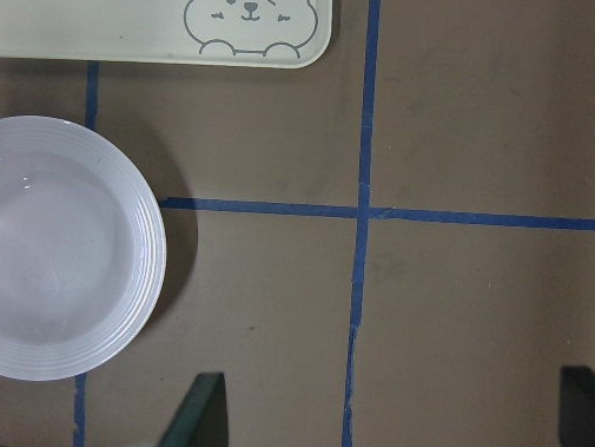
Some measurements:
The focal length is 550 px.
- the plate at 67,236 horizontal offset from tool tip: 26.1 cm to the left
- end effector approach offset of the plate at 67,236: 32.1 cm
